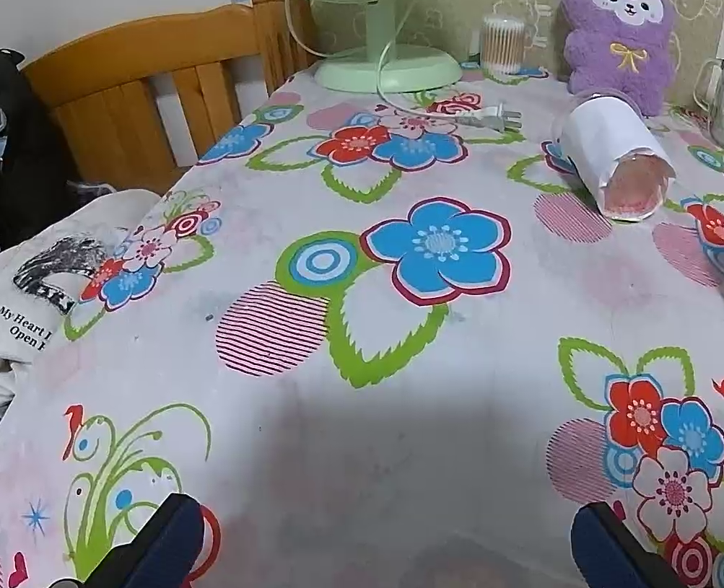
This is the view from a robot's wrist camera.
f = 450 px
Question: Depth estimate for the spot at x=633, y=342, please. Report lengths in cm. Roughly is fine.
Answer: 19

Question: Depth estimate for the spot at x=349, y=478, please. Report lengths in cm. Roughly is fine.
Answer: 16

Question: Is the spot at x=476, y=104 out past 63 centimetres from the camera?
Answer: No.

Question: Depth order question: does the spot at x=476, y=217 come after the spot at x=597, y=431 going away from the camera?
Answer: Yes.

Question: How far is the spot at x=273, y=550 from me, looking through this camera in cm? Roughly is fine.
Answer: 14

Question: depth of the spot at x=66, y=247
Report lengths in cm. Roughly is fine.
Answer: 45

